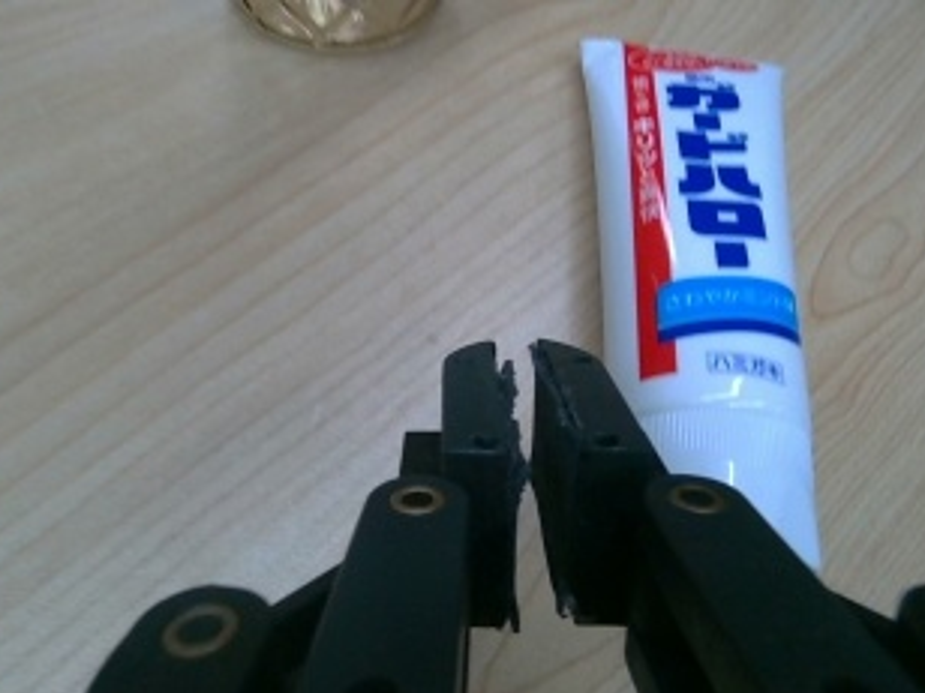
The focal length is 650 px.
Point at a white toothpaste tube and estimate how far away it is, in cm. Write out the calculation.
Pixel: (707, 361)
Edge pixels: (604, 311), (795, 295)
Size in the image = sqrt((795 - 604)^2 + (311 - 295)^2) = 192 px
Real size: about 3.9 cm
Depth = focal length * real size / size in the image = 650 * 3.9 / 192 = 13.2 cm
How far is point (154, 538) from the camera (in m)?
0.140
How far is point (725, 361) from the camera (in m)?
0.123
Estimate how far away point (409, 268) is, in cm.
17.0
